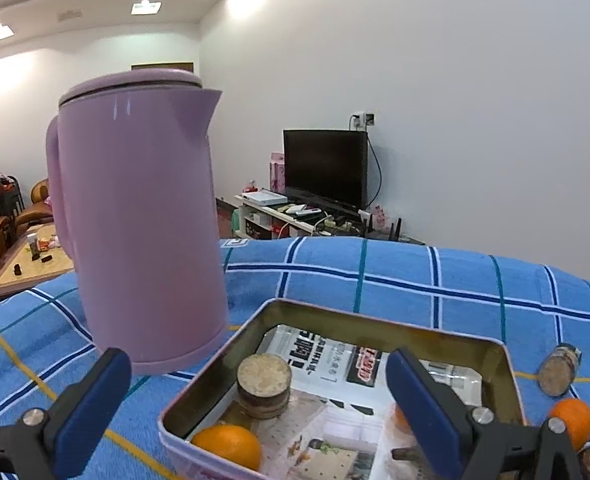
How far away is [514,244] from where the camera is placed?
1.113 metres

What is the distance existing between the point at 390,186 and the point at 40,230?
2415 mm

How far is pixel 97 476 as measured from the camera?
0.113m

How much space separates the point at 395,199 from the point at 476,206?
1.620 feet

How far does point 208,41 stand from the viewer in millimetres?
3346

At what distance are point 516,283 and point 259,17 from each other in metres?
3.026

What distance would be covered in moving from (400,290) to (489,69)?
1350mm

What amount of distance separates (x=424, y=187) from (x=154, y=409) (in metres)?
1.561

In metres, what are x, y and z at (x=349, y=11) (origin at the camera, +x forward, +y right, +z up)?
(1.559, 0.397, 1.455)

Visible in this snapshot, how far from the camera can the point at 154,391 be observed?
195 mm

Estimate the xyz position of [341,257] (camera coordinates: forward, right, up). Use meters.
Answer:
(0.321, 0.049, -0.018)

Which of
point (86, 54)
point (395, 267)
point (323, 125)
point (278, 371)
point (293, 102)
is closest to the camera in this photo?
point (278, 371)

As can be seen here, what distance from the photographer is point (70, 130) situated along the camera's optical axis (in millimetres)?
158

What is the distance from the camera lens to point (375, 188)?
1751 mm

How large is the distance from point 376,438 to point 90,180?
0.253 metres

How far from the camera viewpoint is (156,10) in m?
2.887

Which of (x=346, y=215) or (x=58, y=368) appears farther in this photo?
(x=346, y=215)

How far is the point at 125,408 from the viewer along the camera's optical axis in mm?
173

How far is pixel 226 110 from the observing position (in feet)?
10.599

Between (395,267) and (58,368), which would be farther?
(395,267)

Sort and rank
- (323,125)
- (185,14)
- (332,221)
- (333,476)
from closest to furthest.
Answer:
1. (333,476)
2. (332,221)
3. (323,125)
4. (185,14)

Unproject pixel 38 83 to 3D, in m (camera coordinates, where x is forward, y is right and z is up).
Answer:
(2.542, -3.164, 2.139)

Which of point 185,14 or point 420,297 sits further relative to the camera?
point 185,14
